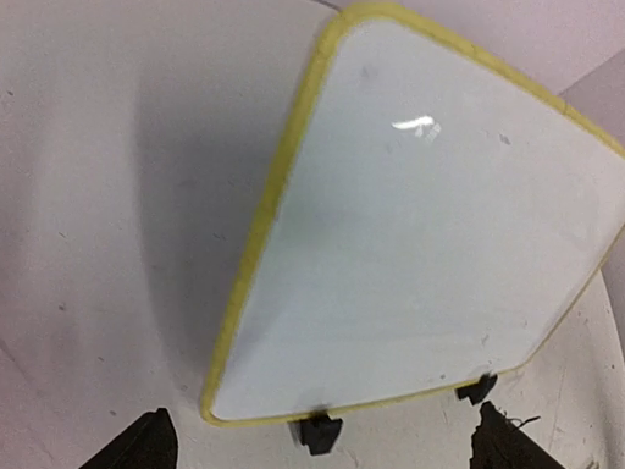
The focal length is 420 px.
[INFO] the spot at pixel (143, 61) camera depth: 0.296 meters
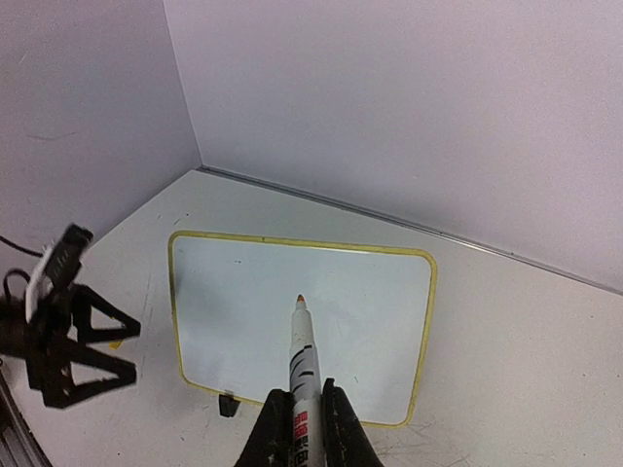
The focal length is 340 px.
[INFO] the spot at pixel (221, 45) camera depth: 0.659 meters
